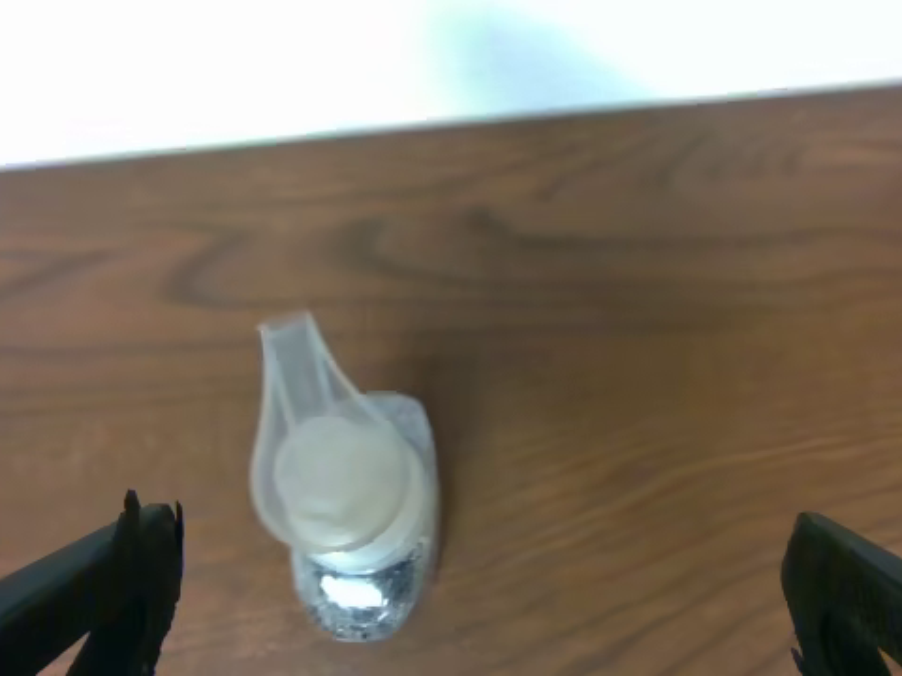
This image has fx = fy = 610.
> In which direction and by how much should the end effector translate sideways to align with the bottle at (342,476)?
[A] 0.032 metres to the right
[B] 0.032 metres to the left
[B] 0.032 metres to the left
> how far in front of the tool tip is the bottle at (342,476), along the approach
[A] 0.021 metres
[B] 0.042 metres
[B] 0.042 metres
